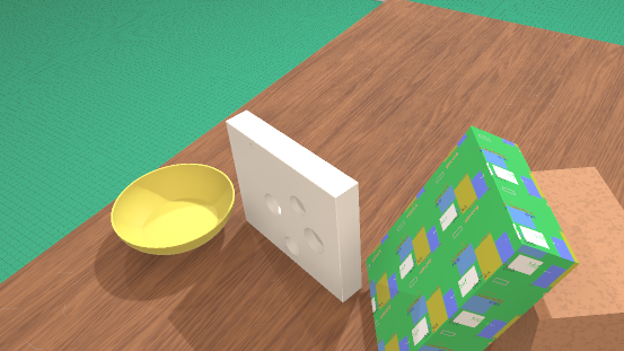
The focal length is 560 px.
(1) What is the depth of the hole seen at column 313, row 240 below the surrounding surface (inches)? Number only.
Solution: 0.3
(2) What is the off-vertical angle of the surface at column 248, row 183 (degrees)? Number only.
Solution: 0
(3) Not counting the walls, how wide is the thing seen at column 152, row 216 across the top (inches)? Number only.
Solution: 4.2
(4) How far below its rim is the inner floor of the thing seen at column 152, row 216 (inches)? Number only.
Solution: 1.1
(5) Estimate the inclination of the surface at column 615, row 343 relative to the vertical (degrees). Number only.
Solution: 0
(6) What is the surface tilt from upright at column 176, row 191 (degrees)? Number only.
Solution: 48
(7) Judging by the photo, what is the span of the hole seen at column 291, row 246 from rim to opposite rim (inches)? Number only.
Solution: 0.7
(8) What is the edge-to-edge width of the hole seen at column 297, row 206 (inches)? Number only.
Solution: 0.7
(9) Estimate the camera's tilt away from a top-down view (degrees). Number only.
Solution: 50
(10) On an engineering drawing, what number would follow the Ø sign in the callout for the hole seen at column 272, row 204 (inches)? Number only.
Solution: 0.9
